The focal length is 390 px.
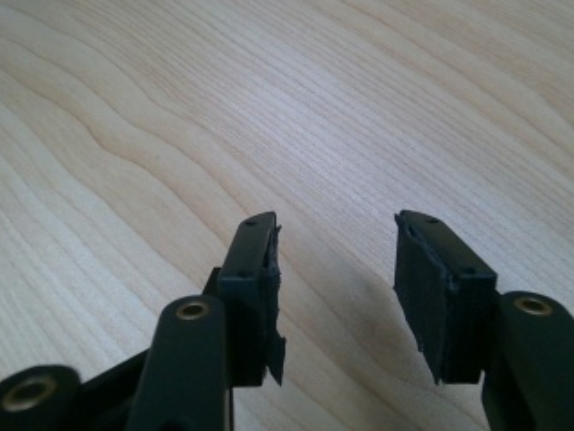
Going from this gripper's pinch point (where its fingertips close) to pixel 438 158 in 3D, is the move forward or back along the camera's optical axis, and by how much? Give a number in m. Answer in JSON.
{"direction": "forward", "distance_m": 0.026}

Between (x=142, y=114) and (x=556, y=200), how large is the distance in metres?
0.158

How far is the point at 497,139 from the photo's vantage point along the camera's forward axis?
0.137m

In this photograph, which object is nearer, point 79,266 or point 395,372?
point 395,372

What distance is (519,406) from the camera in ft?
0.196

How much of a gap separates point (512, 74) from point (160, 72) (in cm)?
14.3

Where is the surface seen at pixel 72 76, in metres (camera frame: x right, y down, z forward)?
(-0.094, -0.061, 0.174)

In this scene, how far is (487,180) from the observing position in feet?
0.434

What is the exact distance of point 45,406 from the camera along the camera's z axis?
51 millimetres

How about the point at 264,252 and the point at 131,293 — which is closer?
the point at 264,252

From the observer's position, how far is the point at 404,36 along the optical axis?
0.161m

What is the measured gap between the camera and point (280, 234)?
134 mm

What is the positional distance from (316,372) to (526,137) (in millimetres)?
110

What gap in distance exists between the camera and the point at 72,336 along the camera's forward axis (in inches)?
5.12

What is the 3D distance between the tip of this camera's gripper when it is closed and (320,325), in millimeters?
30

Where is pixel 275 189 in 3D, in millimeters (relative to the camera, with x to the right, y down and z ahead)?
(-4, -9, 141)

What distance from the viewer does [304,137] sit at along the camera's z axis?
0.484 feet

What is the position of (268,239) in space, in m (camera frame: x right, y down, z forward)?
(-0.004, 0.005, 0.084)

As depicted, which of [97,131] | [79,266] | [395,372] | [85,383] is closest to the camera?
[85,383]

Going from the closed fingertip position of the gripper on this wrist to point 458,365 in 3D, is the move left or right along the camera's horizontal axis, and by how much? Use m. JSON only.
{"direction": "right", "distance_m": 0.019}

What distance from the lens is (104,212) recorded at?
0.146 meters

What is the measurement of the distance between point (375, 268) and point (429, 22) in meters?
0.110

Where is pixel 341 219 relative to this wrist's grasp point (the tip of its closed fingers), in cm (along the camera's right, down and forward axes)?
(0.5, -0.5, 2.2)

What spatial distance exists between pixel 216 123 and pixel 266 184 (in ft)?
0.114

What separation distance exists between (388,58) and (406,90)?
1.8 centimetres

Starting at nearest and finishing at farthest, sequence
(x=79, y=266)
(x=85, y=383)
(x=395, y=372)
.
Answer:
1. (x=85, y=383)
2. (x=395, y=372)
3. (x=79, y=266)

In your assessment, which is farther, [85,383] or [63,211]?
[63,211]
